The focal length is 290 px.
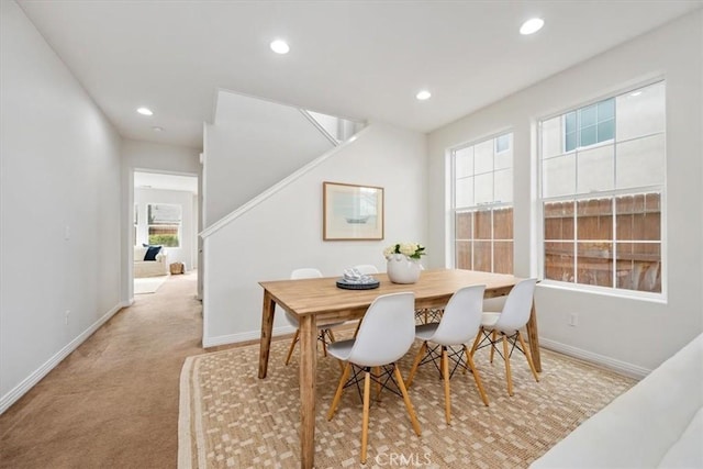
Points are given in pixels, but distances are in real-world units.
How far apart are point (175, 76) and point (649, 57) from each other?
4116 mm

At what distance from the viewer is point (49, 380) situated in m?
2.24

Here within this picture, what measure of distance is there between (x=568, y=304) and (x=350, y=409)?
2.28m

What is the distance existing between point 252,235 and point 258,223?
155mm

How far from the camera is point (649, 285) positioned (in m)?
2.38

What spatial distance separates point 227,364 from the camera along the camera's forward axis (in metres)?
2.55

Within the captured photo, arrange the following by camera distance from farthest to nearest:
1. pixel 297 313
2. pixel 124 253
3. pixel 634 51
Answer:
pixel 124 253, pixel 634 51, pixel 297 313

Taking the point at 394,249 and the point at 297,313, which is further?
the point at 394,249

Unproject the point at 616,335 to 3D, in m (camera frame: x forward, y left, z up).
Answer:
(2.42, -2.20, -0.84)

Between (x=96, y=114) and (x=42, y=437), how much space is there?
3.40 m

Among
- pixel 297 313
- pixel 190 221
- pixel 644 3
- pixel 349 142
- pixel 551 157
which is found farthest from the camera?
pixel 190 221

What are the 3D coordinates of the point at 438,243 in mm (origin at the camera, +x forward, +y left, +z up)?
(4305, -1290, -130)

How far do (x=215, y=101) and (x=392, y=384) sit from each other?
3.46 metres

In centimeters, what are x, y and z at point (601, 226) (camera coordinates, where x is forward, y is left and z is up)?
(266, -228, 7)

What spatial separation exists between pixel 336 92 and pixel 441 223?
2.30 metres

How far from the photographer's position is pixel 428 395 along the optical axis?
6.64ft

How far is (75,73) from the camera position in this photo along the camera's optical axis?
280cm

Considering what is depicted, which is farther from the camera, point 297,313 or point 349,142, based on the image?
point 349,142

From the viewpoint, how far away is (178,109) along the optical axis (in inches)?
141

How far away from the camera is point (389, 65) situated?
2729 mm

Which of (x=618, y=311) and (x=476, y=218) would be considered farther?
(x=476, y=218)

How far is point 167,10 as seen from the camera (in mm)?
2023

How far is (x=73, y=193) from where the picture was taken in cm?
281
